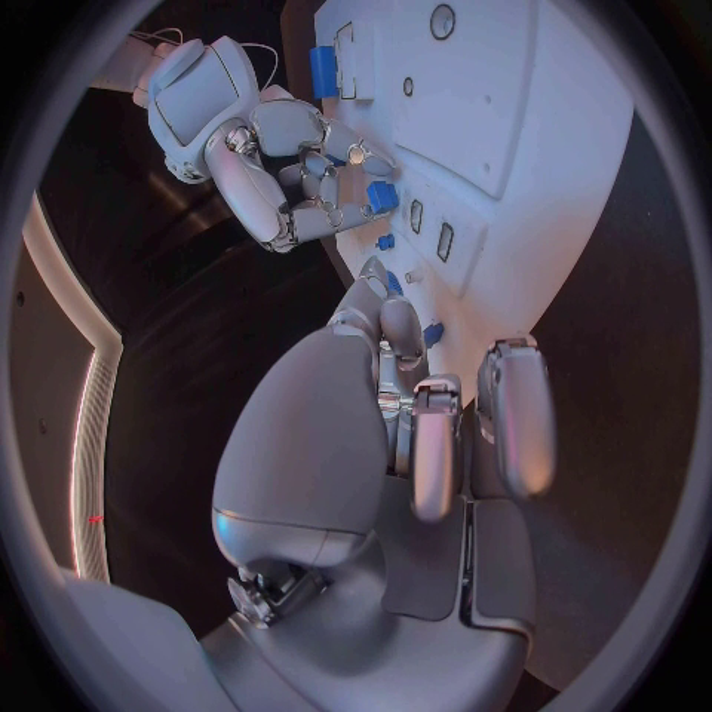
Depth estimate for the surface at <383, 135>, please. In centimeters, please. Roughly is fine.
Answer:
15 cm
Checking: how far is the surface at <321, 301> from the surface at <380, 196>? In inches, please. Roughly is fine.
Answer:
26 in
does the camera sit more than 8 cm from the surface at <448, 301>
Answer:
yes
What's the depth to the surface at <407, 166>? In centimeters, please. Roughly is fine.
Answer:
14 cm
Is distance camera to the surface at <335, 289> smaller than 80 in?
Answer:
yes
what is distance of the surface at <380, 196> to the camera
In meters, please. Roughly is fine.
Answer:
0.16 m
